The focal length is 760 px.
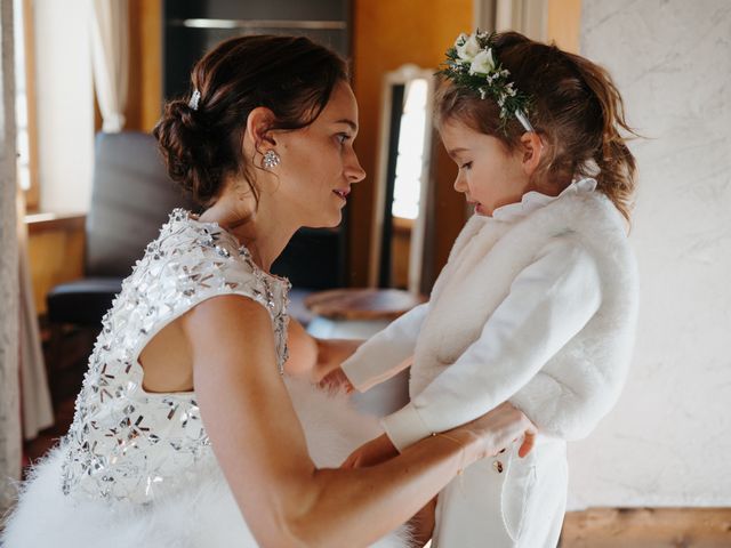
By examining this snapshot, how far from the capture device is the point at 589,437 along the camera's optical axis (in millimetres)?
1945

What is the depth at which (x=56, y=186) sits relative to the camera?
507 cm

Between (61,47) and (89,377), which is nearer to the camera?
(89,377)

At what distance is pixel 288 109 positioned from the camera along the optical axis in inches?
50.1

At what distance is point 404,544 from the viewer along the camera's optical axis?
1245 millimetres

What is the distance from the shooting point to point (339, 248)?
4.93 meters

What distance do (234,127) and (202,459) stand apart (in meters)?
0.56

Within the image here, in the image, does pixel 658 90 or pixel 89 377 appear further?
pixel 658 90

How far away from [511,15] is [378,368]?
4.36ft

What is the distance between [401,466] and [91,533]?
49 cm

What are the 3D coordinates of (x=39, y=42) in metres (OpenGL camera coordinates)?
(-2.09, 1.48, -4.87)

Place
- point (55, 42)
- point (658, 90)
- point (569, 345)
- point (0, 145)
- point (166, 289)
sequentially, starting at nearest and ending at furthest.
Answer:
point (166, 289) < point (569, 345) < point (658, 90) < point (0, 145) < point (55, 42)

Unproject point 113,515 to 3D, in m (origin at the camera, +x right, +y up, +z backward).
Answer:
(-0.39, -0.38, -1.19)

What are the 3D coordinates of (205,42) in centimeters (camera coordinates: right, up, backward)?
(-111, 161, -527)

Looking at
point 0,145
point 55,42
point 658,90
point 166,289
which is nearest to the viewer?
point 166,289

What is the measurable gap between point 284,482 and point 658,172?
1312mm

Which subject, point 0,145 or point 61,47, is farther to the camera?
point 61,47

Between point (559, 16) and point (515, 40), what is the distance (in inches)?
22.4

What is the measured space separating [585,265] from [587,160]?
0.29 meters

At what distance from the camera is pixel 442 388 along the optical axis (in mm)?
1206

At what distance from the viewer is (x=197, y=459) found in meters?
1.22

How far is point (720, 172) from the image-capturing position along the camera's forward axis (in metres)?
1.84

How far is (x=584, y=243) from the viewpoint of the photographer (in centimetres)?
130
